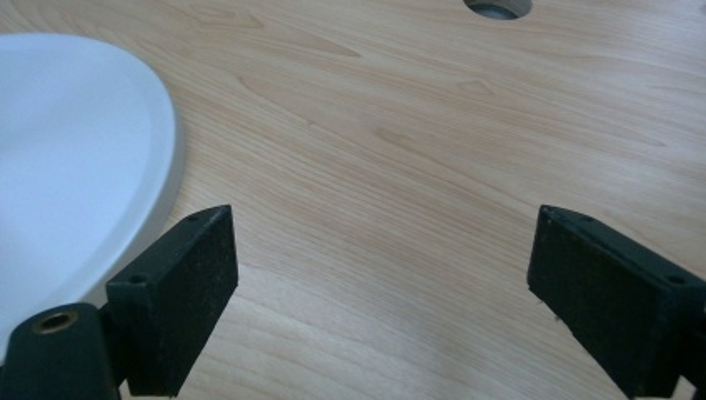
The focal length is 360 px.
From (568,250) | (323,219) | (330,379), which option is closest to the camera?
(568,250)

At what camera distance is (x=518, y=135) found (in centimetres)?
19.0

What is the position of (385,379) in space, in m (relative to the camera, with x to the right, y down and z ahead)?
(0.012, 0.064, 0.129)

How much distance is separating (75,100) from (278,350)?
16.8 cm

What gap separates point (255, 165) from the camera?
17.8 centimetres

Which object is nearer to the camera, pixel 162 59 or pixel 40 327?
pixel 40 327

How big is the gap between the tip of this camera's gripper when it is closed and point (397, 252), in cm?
4.6

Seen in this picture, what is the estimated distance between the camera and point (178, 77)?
21.1 cm

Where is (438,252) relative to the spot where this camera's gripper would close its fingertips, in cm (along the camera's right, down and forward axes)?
(2.8, 1.4, 4.3)

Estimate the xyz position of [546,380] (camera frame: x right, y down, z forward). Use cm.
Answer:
(7.1, 6.5, 12.9)

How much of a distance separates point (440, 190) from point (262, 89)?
116mm

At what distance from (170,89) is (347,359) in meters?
0.175

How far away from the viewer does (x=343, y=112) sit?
0.197m

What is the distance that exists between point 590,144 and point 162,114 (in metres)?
0.221

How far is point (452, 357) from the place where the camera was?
0.437 feet

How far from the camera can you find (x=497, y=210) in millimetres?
166

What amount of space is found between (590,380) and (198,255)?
140 millimetres

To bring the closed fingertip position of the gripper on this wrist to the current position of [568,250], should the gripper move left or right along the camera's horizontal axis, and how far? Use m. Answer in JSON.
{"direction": "right", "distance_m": 0.041}

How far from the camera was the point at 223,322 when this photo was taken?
0.453ft

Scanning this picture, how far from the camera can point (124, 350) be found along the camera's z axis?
0.207 feet

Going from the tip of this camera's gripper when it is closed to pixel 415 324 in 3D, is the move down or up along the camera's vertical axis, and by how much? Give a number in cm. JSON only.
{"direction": "down", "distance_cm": 3.9}

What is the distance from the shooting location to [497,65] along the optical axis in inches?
8.62

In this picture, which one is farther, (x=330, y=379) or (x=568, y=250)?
(x=330, y=379)

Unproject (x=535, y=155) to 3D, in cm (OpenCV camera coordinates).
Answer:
(9.3, -2.3, 18.3)

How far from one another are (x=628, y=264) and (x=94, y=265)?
0.170 m

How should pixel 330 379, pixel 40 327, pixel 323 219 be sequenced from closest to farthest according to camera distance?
pixel 40 327
pixel 330 379
pixel 323 219
